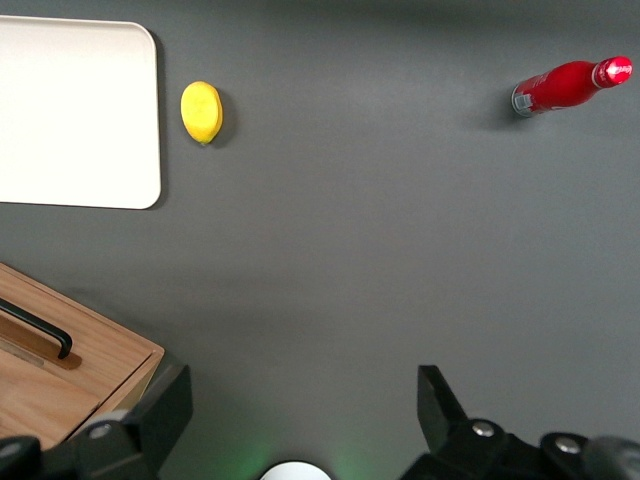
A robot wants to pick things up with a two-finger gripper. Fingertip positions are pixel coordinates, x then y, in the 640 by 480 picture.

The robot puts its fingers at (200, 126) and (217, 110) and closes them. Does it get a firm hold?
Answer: No

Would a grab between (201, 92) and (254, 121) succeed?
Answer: No

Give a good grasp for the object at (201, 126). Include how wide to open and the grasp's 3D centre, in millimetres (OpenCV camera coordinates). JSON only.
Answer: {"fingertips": [[177, 107], [233, 117]], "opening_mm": 85, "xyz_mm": [-177, -190, 571]}

